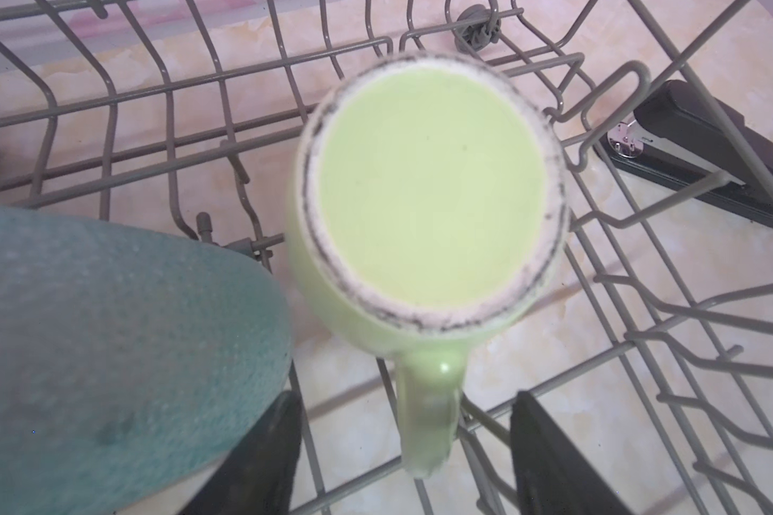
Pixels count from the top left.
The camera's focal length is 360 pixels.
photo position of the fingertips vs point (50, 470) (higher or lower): higher
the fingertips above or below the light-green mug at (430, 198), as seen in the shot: below
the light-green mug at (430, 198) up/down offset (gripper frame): 2 inches up
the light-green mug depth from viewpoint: 3 inches
